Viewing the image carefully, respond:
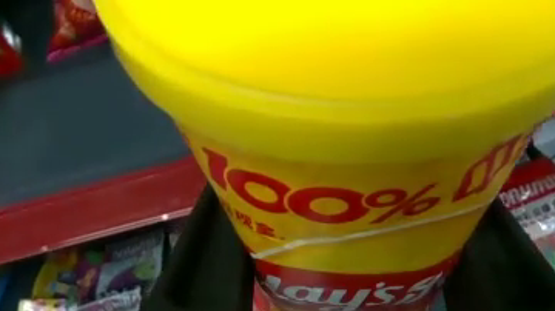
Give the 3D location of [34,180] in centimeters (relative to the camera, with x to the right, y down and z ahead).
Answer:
(-16.8, 1.8, 35.5)

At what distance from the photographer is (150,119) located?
0.370 meters

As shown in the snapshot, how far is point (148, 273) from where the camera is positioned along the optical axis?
0.771 meters

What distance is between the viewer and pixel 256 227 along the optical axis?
0.072 metres

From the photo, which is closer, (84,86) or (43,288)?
(84,86)

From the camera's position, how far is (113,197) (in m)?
0.341

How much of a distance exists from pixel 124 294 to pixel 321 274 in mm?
721

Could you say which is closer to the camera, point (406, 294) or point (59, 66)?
point (406, 294)

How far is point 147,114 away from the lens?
37.4 centimetres

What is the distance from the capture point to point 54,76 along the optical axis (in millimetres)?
449

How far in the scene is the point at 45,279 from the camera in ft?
2.685

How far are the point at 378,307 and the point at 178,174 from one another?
260mm

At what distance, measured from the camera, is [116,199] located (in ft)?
1.121

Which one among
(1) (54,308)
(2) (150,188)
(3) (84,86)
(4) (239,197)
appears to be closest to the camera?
(4) (239,197)

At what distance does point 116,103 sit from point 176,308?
339mm

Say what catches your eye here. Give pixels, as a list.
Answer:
- yellow lid [361, 90]

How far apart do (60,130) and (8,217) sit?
3.10 inches

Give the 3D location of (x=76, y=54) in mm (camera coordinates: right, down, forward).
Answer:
(-181, -90, 465)
